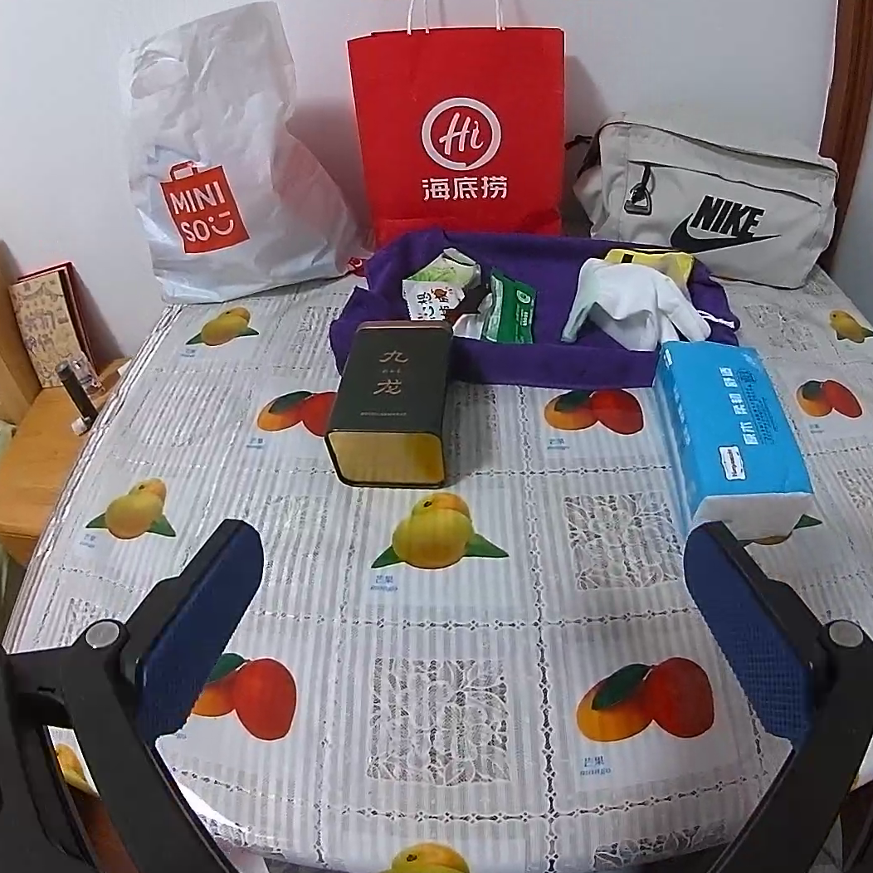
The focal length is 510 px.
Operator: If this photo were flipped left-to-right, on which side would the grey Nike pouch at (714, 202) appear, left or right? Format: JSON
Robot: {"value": "left"}
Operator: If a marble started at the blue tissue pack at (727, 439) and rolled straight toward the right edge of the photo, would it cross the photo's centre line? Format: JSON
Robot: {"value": "no"}
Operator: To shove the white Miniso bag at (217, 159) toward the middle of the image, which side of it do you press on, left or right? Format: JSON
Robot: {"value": "left"}
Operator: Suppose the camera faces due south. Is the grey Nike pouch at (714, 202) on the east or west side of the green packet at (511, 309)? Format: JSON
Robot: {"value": "west"}
